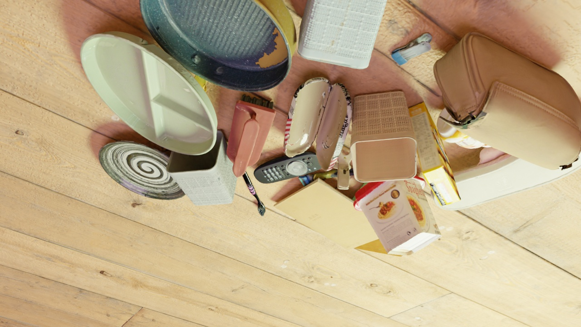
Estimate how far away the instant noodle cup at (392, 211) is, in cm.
73.6
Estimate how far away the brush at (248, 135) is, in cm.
69.0
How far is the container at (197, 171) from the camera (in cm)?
74.7
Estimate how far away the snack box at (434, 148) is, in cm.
62.7
